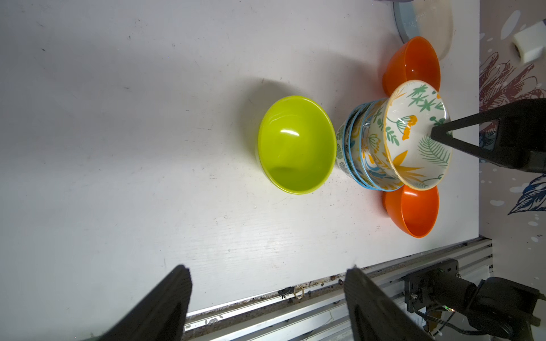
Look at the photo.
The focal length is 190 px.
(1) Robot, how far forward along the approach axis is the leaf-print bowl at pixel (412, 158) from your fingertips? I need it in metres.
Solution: 0.180 metres
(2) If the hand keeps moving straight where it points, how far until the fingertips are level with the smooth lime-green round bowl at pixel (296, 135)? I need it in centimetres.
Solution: 19.9 centimetres
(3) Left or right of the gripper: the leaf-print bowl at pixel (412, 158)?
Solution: Right
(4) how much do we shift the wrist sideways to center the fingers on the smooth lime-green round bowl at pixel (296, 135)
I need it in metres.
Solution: 0.038 metres right
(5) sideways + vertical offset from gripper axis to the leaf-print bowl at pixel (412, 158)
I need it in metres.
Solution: 0.198 metres right; 0.022 metres down
